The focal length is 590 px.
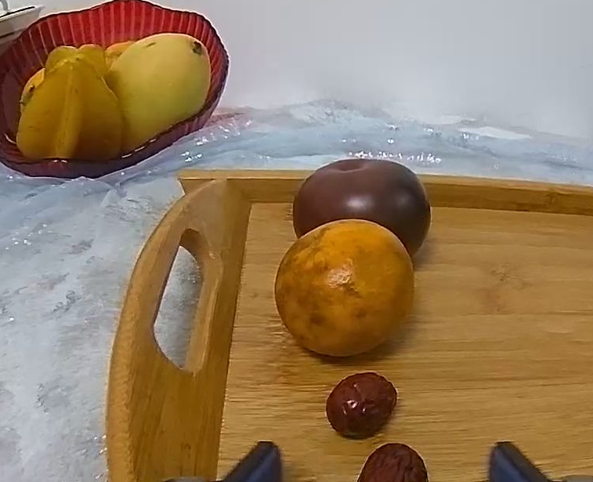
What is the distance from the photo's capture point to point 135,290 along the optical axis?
20.8 centimetres

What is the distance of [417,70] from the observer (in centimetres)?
65.7

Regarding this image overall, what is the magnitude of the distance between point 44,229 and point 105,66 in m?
0.124

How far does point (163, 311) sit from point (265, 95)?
0.477 m

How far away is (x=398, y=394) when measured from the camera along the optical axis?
0.206 meters

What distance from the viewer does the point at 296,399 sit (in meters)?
0.205

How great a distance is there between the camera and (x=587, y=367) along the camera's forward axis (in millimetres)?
218

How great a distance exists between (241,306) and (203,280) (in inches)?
0.95

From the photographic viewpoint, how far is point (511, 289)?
10.51 inches

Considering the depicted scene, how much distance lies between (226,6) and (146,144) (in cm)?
30.8

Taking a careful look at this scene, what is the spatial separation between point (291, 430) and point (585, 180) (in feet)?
1.184

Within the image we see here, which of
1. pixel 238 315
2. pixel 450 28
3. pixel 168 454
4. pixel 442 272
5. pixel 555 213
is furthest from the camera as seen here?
pixel 450 28

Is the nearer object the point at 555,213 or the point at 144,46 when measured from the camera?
the point at 555,213

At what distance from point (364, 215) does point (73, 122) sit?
0.765ft

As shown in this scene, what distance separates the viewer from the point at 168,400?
7.09 inches

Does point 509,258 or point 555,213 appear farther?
point 555,213

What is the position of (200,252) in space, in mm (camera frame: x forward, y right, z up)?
(272, -45, -5)

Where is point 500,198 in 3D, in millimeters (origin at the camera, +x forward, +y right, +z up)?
(340, 123, 28)

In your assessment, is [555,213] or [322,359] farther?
[555,213]

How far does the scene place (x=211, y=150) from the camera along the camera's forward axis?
0.413 meters

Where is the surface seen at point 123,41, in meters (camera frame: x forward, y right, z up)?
(0.519, -0.168, 0.191)

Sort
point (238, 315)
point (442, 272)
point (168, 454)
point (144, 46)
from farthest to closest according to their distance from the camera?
point (144, 46), point (442, 272), point (238, 315), point (168, 454)

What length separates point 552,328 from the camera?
240 millimetres
